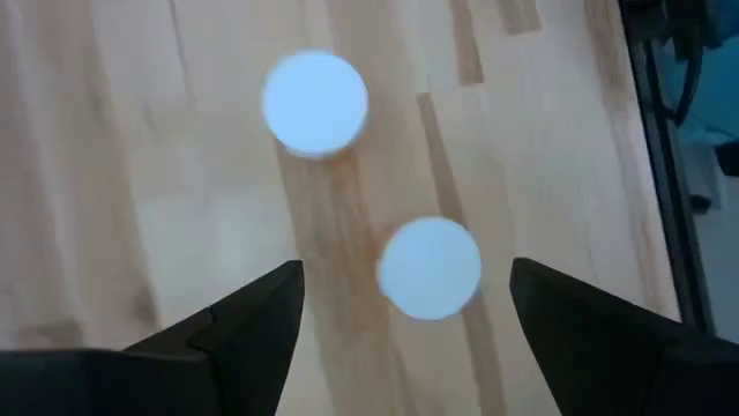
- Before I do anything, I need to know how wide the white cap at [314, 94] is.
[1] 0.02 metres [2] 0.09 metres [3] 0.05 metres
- 3
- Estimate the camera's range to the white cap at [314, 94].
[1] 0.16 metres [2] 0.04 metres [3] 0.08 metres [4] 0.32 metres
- 1
